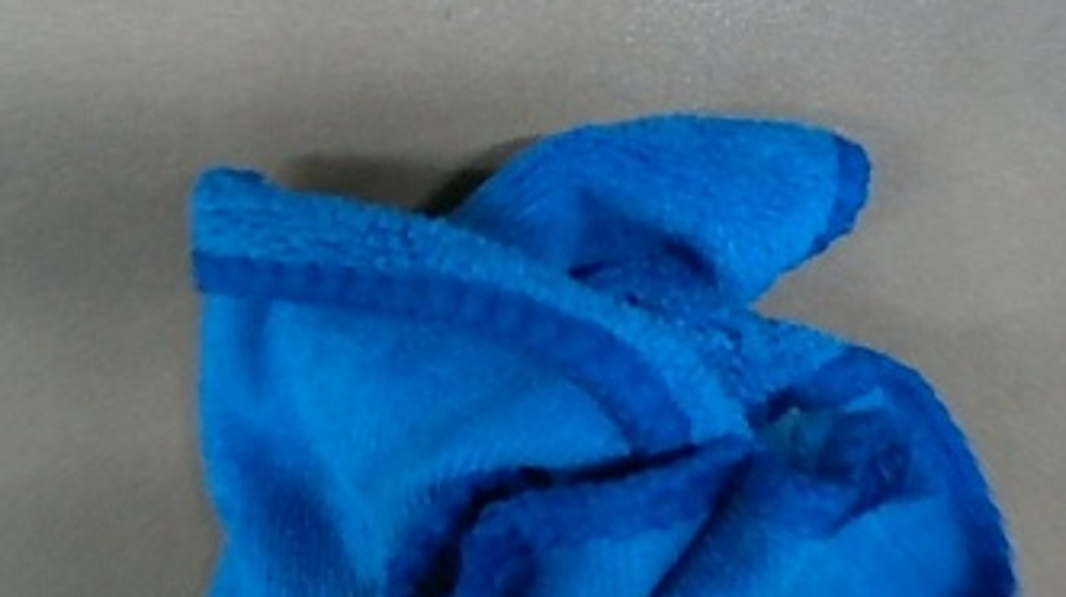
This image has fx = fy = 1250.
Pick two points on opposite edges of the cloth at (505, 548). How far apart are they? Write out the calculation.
Actual size ~ 9.2 cm
Edges: (216, 583), (987, 490)
Size in pixels = sqrt((987 - 216)**2 + (583 - 490)**2) = 777 px
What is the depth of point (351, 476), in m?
0.137
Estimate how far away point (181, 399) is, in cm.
15.6
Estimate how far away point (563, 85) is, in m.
0.152
